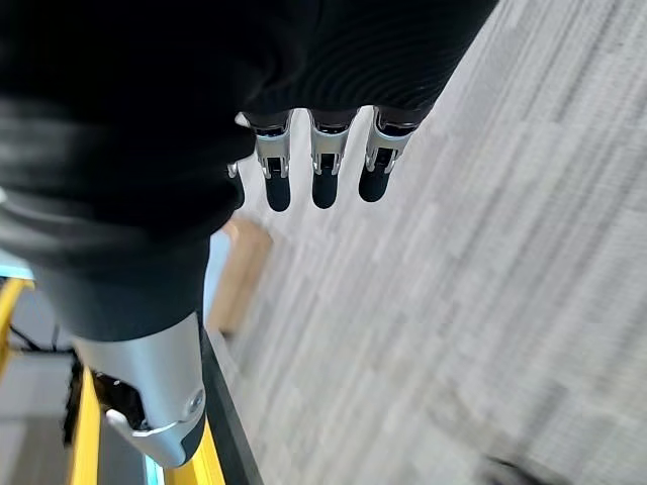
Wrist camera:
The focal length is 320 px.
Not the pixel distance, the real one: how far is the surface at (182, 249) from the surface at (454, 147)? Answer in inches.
Around 25.6 in
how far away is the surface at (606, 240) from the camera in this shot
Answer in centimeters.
Around 41.8 cm
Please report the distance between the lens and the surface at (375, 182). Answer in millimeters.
Around 162 mm
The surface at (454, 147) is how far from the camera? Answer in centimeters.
Around 60.0 cm
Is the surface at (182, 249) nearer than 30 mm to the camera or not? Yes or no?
No
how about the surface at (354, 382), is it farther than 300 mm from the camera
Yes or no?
Yes
